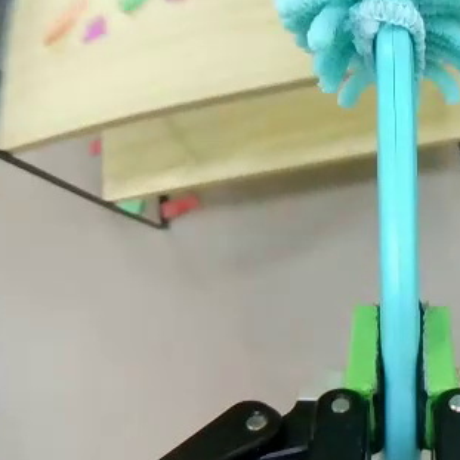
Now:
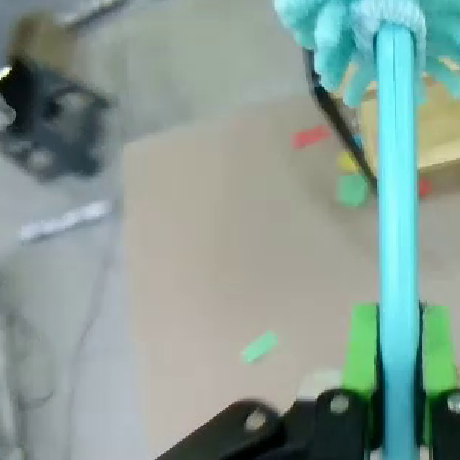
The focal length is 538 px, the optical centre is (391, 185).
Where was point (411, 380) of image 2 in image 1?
moved
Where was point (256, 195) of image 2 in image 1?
[57, 198]
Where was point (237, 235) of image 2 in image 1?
[40, 234]
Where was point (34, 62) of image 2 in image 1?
out of view
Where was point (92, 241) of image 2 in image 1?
out of view
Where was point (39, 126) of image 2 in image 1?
out of view
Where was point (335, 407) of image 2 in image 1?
on the gripper
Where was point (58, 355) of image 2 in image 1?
out of view
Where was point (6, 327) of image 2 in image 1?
out of view
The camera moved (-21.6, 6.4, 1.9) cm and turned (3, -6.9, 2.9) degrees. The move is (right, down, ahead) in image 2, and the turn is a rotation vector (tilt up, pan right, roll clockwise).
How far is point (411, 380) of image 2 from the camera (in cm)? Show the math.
Same point in image 1: it moved, so can't triangulate
Depth by eye ≈ 12.2 cm
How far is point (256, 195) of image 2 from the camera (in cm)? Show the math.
Same point in image 1: (57, 198)
Lens distortion: too large to triangulate
Depth by eye ≈ 70.6 cm
